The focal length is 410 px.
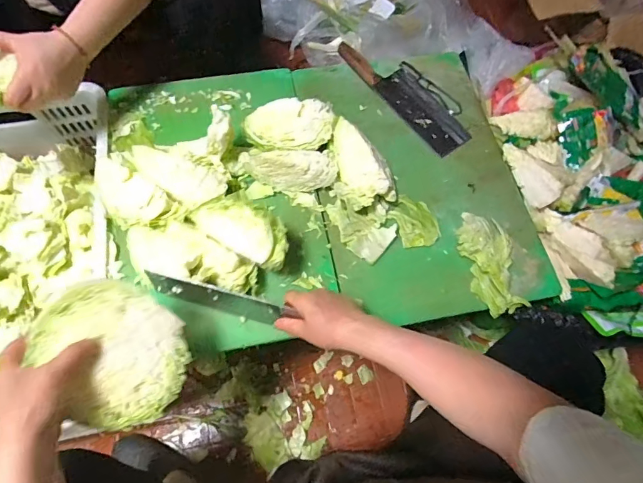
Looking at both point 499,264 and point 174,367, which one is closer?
point 174,367

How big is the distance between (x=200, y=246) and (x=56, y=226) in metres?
0.347

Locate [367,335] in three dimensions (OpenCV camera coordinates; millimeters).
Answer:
(53, 107, 466)

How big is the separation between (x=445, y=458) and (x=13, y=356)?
49.1 centimetres

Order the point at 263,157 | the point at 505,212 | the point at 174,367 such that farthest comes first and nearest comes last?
the point at 505,212 > the point at 263,157 > the point at 174,367

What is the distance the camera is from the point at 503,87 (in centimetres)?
85.6

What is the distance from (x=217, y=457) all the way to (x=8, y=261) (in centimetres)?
54.1

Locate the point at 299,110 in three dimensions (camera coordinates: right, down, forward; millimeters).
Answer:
(-39, -232, 717)

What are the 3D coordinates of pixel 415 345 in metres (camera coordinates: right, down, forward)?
(0.100, 0.111, 0.433)

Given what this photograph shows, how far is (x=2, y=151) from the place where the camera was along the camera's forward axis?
0.875m

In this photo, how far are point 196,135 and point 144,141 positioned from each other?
128 millimetres

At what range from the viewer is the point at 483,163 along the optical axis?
2.469 feet

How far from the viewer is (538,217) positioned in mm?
768

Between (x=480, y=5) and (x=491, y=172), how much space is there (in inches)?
40.98

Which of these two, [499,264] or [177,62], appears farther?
[177,62]

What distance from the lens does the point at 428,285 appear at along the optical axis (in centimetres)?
66.5

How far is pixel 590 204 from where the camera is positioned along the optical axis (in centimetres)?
76.2

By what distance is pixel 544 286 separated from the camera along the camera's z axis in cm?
67.9

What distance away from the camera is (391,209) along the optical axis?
0.709m

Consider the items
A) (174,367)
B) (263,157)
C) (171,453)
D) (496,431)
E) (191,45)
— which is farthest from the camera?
(191,45)

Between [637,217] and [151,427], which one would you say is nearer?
[637,217]

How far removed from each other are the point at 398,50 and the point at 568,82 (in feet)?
1.307

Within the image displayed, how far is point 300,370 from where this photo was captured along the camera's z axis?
895 millimetres
